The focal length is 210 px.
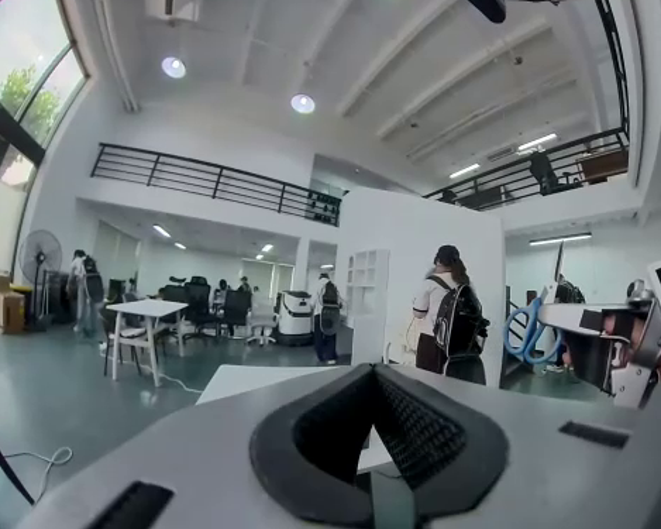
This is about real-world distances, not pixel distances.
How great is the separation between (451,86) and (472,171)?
3151 millimetres

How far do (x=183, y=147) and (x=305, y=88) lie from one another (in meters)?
3.310

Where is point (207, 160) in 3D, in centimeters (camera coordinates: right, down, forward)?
(-276.7, -224.3, 422.6)

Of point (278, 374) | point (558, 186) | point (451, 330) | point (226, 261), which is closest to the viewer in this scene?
point (278, 374)

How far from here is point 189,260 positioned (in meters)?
7.401

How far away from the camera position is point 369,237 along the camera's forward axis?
157.51 inches

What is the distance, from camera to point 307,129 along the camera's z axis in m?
5.205

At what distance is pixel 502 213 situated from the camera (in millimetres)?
3152

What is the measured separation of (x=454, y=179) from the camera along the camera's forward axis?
6639mm

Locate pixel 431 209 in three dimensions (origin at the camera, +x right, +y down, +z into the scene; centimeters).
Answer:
(139.3, -77.4, 267.2)

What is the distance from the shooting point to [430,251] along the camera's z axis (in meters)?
2.640

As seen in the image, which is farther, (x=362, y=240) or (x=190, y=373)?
(x=362, y=240)

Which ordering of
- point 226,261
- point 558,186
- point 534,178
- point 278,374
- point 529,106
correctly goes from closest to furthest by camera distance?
point 278,374
point 558,186
point 534,178
point 529,106
point 226,261

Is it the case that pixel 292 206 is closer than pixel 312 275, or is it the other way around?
pixel 292 206

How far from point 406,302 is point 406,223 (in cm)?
122.1

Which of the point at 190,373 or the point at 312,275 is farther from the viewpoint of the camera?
the point at 312,275

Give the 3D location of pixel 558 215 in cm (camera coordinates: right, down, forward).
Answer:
(365.7, -80.7, 220.9)

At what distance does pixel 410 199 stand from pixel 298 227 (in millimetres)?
2652

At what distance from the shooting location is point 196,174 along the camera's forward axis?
416.4 cm

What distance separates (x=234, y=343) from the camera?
3732 millimetres

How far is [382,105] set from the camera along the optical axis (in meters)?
4.893

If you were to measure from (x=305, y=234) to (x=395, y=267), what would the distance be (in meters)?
2.406

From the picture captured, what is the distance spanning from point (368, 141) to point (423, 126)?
5.713ft
